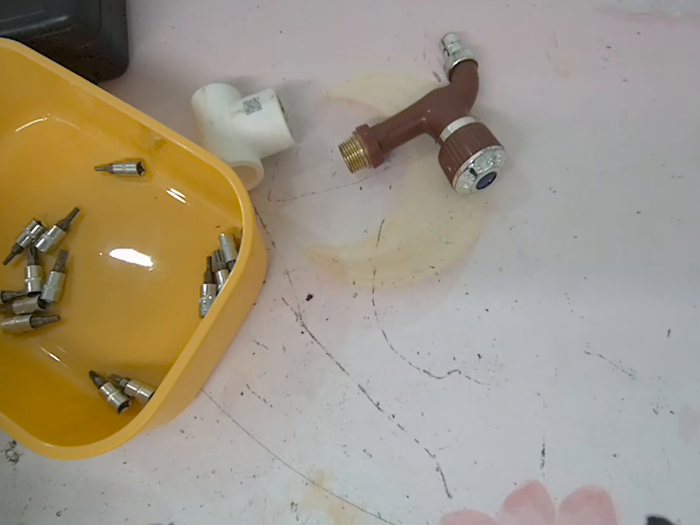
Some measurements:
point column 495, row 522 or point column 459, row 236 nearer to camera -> point column 495, row 522
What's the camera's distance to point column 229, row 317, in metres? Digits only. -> 0.28
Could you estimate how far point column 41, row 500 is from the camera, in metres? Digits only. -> 0.32
